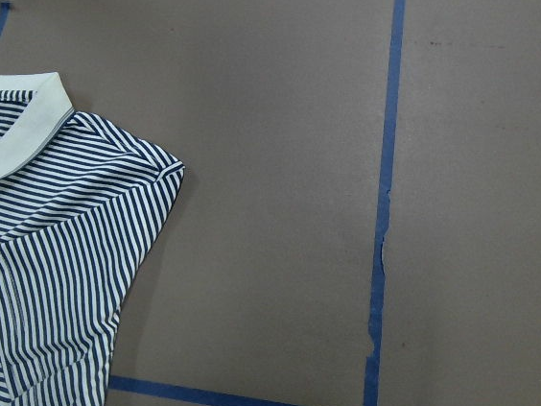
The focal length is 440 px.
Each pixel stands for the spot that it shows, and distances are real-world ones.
range pixel [72, 333] to pixel [337, 320]: 20.4 cm
spatial distance pixel [160, 240] to pixel [360, 56]: 24.4 cm
point-to-point distance pixel [361, 187]–pixel [29, 347]: 29.2 cm
lens-to-pixel [361, 187] distance: 36.9 cm
